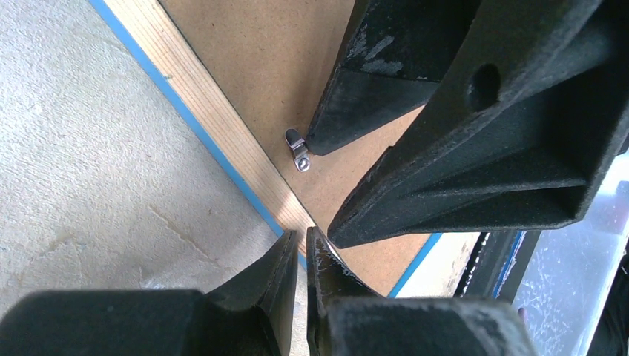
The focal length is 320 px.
closer to viewer the spot at pixel (73, 135) vs the spot at pixel (314, 125): spot at pixel (73, 135)
the spot at pixel (601, 165) distance to camera (millimeters): 75
depth at the spot at pixel (17, 190) (millimeters): 106
camera depth of the spot at pixel (107, 55) (millimeters): 113
the spot at pixel (428, 33) or the spot at pixel (394, 338) farther away: spot at pixel (428, 33)
